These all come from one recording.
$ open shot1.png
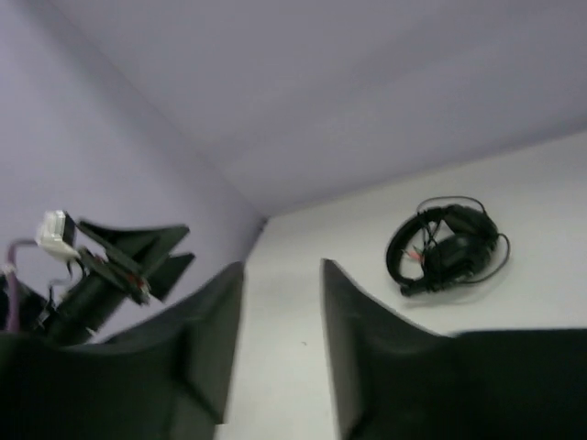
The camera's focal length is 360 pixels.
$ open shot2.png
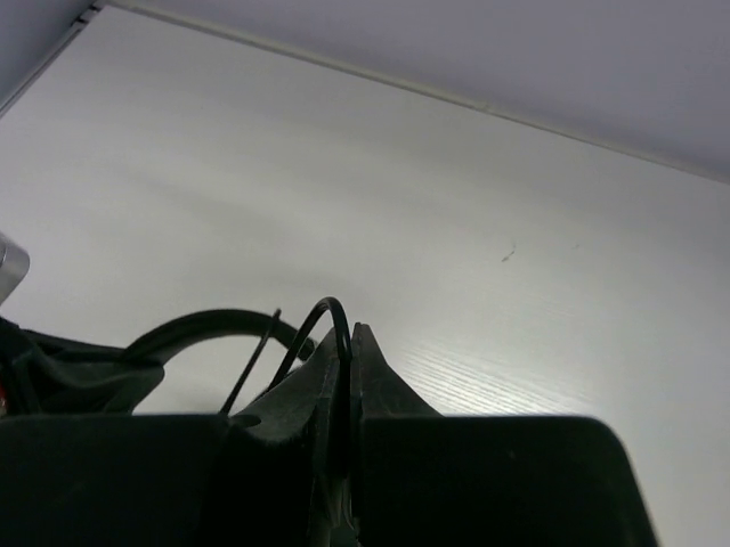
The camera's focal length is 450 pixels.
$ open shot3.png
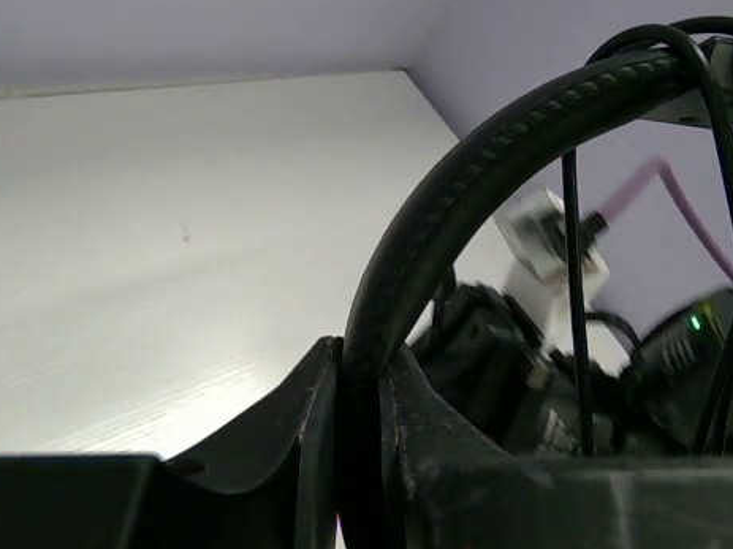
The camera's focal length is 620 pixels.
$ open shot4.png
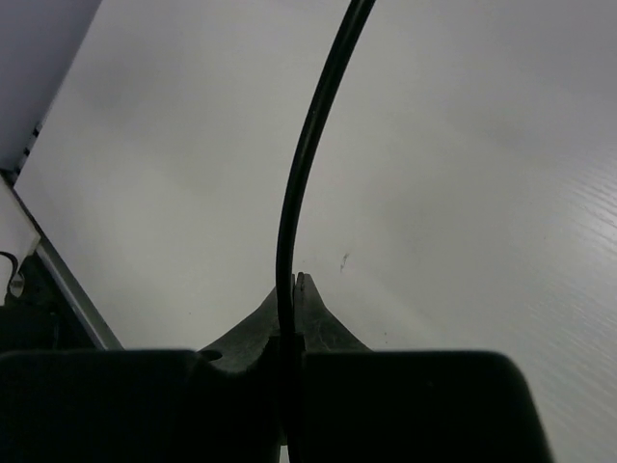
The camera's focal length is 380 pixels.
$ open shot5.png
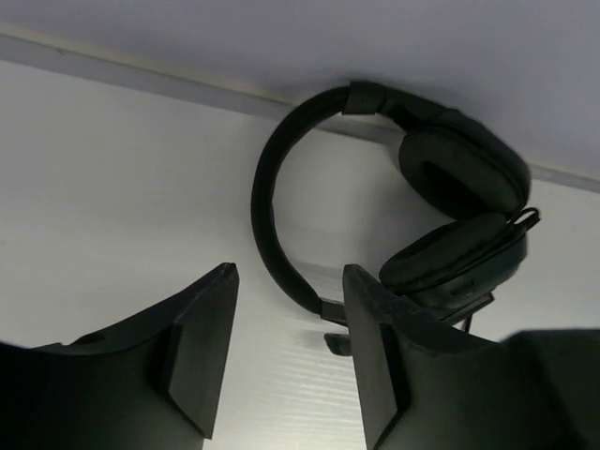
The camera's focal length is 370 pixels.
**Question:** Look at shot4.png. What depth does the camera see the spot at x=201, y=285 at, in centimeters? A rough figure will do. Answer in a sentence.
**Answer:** The camera's distance to the spot at x=201, y=285 comes out to 30 centimeters.

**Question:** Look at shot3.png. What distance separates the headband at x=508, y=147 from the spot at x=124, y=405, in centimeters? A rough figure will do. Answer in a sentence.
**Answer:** The real-world distance between the headband at x=508, y=147 and the spot at x=124, y=405 is approximately 43 centimeters.

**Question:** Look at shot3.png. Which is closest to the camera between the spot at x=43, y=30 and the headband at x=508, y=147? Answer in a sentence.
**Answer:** Of the spot at x=43, y=30 and the headband at x=508, y=147, nearest the camera position is the headband at x=508, y=147.

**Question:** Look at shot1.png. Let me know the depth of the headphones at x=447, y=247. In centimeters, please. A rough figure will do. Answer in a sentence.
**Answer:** Looking through the camera, the headphones at x=447, y=247 are about 53 centimeters away.

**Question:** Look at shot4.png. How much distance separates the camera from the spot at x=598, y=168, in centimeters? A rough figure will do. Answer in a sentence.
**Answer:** The depth of the spot at x=598, y=168 is 19 centimeters.

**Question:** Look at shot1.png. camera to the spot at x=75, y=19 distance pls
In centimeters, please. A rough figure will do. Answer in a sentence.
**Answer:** The spot at x=75, y=19 is at a depth of 85 centimeters.

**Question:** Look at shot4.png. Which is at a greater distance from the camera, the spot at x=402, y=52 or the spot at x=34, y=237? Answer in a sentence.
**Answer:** Of the spot at x=402, y=52 and the spot at x=34, y=237, the camera is farther from the spot at x=34, y=237.

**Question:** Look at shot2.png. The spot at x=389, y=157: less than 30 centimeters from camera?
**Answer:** No

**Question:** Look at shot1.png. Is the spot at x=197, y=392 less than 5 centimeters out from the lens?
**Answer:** No

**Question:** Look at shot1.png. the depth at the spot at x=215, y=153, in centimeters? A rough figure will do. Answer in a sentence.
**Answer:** The spot at x=215, y=153 has a depth from the camera of 102 centimeters.

